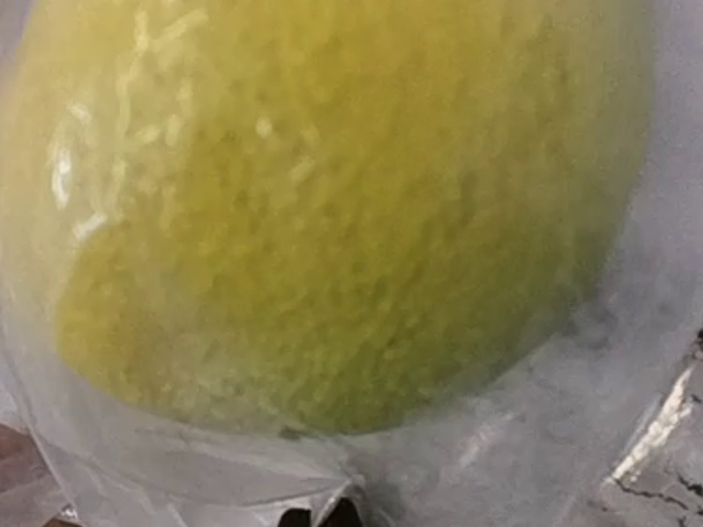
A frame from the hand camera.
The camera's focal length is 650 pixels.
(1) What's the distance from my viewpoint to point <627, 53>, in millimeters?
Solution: approximately 75 mm
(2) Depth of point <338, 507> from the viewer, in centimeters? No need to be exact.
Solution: approximately 9 cm
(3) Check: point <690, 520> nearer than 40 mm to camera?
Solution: no
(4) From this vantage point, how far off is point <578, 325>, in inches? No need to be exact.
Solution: approximately 3 in
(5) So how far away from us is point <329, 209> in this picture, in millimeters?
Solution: approximately 65 mm
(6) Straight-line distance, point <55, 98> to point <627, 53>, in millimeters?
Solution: approximately 70 mm
